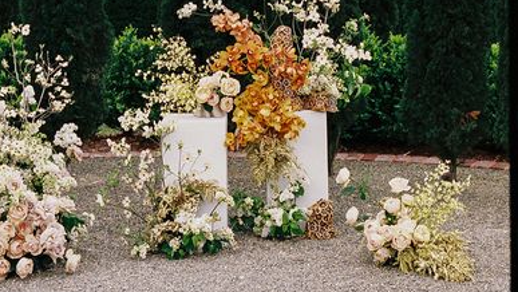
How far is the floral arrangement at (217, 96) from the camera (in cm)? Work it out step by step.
Edge pixels: (194, 92), (240, 92)
Physical size ≈ 28.3 cm
Size in the image = 240 - 194 = 46 px
Focal length ≈ 960 px
Distance from the camera = focal length · physical size / size in the image = 960 · 28.3 / 46 = 590.6 cm
